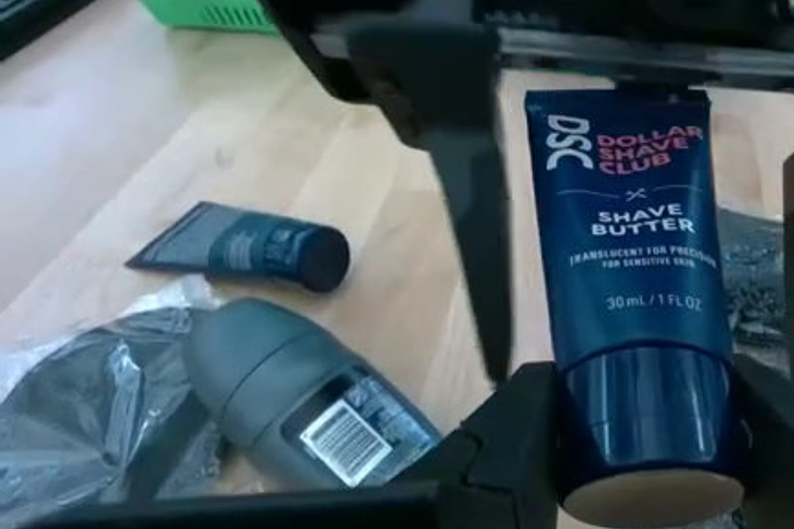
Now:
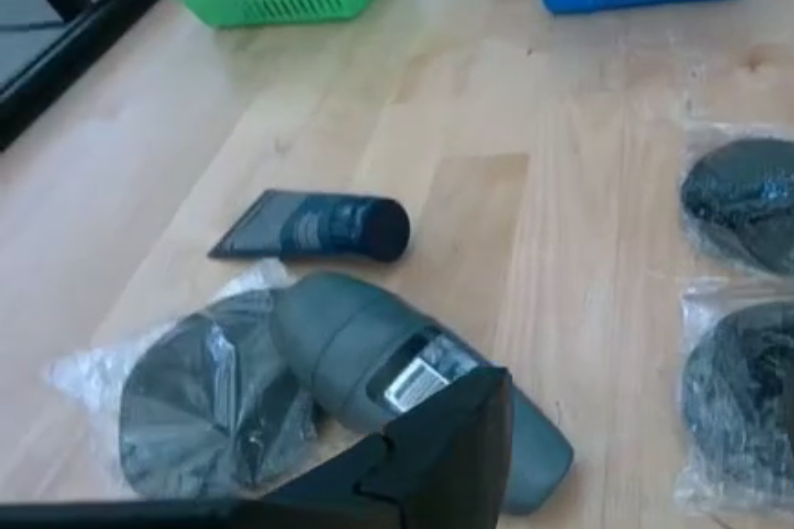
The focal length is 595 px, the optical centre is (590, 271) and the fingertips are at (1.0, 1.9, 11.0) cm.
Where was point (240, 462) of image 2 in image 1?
[129, 495]
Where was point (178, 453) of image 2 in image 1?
[56, 482]
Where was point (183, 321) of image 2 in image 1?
[86, 334]
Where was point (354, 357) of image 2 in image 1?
[272, 393]
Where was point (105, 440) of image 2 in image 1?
out of view
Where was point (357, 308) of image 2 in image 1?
[283, 340]
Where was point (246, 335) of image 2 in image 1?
[155, 357]
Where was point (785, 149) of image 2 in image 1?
[732, 219]
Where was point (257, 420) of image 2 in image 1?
[154, 451]
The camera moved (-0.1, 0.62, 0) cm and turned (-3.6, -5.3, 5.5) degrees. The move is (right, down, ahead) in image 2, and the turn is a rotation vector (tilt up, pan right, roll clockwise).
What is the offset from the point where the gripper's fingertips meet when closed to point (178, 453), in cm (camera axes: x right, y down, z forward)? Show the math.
Match in image 1: (56, 482)
Lens distortion: small, but the shift is too small to rely on once the turn is undone
Estimated depth ≈ 19.9 cm
Right of the camera ≈ -14.0 cm
Down from the camera ≈ 6.1 cm
Offset = (right, down, depth) − fingertips = (-14.0, 6.1, 19.9) − (1.0, 1.9, 11.0) = (-15.0, 4.2, 8.9) cm
Would closing now pinch that exact spot? no
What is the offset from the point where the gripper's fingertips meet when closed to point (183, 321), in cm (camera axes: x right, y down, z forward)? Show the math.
Match in image 1: (86, 334)
Lens distortion: small, but the shift is too small to rely on once the turn is undone
Estimated depth ≈ 24.0 cm
Right of the camera ≈ -16.6 cm
Down from the camera ≈ 2.0 cm
Offset = (right, down, depth) − fingertips = (-16.6, 2.0, 24.0) − (1.0, 1.9, 11.0) = (-17.6, 0.1, 13.0) cm
Would closing now pinch that exact spot? no
